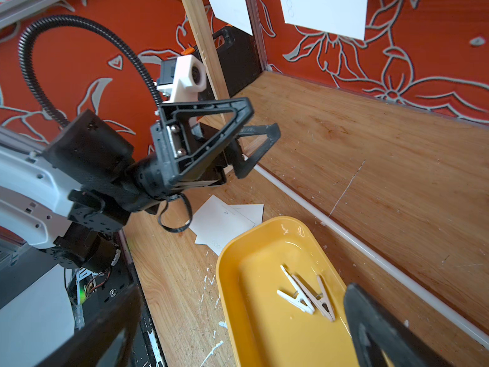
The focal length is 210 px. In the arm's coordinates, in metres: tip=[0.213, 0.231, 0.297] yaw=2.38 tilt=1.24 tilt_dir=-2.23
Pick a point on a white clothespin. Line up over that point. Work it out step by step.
White clothespin: at (307, 307)
Spot straight below the gripper: (299, 358)
Error right in the picture: about 0.023 m
Error up in the picture: about 0.055 m
Picture right, in the arm's axes = (cos(yaw), sin(yaw)) = (cos(2.38), sin(2.38)) = (-0.724, 0.690)
Picture up, in the arm's axes = (-sin(yaw), cos(yaw)) = (-0.690, -0.724)
Move = error right * picture right + error up * picture up = 0.023 * (-0.724, 0.690) + 0.055 * (-0.690, -0.724) = (-0.055, -0.024) m
New position = tip + move = (0.213, 0.231) + (-0.055, -0.024) = (0.158, 0.207) m
Distance to move = sqrt((-0.055)^2 + (-0.024)^2) = 0.060 m
Lined up before the move (within 0.02 m)? 0.060 >= 0.02, so no
